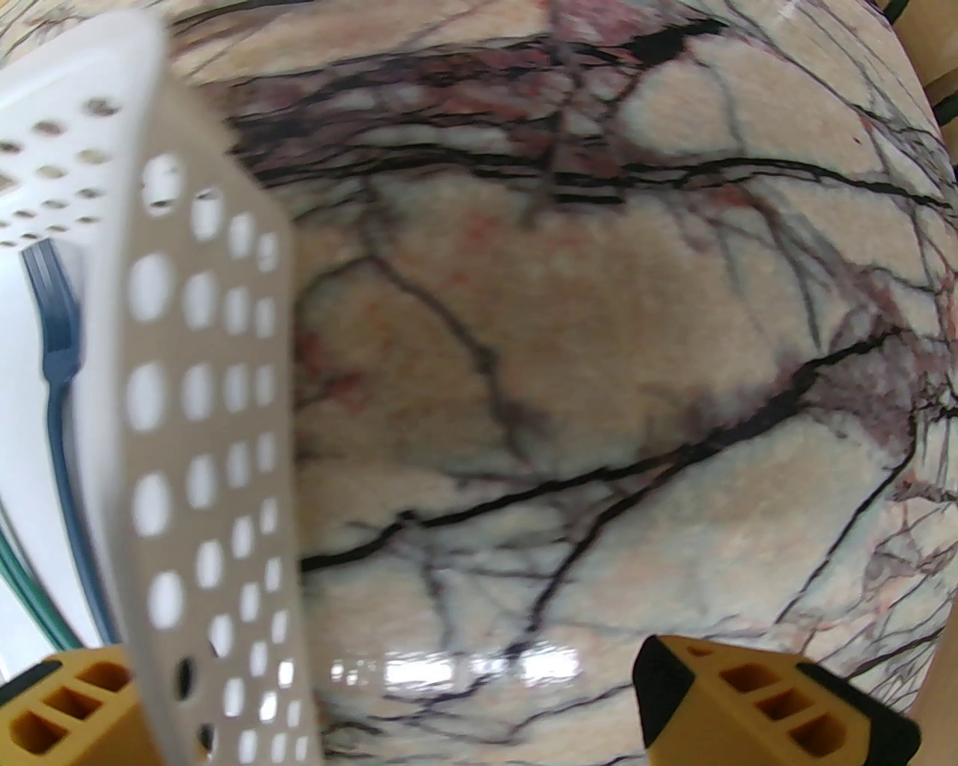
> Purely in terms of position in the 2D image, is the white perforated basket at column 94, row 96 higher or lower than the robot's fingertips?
higher
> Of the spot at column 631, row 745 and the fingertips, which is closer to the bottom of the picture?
the spot at column 631, row 745
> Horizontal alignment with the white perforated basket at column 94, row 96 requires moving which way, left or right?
left
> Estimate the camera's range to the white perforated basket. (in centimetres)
around 6 cm
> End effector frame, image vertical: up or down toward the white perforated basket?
up
